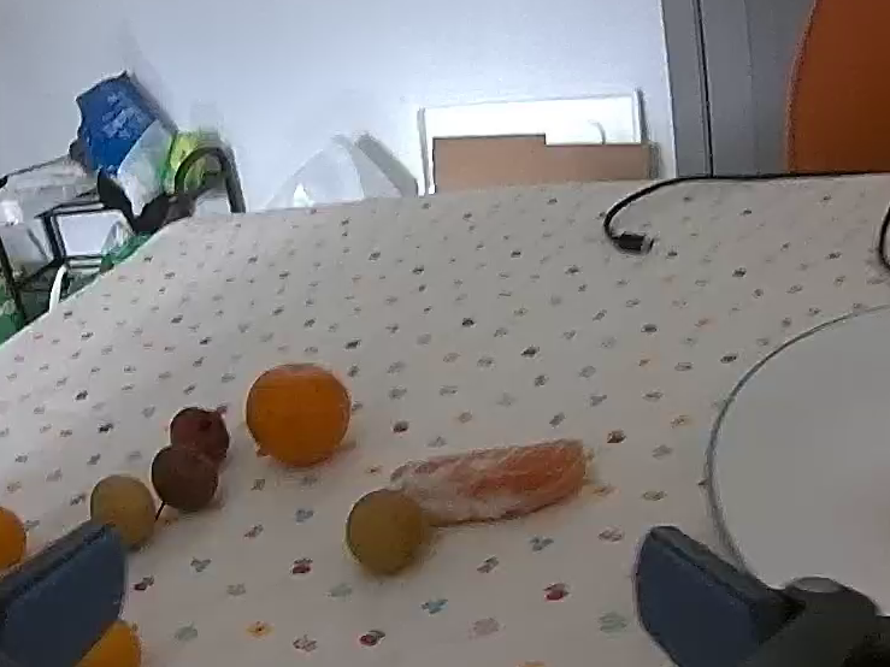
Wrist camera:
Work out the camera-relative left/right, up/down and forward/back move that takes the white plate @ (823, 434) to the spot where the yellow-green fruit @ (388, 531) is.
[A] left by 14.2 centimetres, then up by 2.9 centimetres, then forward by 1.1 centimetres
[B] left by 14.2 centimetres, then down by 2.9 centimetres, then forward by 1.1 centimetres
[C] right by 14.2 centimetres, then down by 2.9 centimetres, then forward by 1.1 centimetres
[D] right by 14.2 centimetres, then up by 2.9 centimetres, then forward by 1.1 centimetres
B
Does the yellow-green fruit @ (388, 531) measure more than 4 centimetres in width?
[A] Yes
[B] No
B
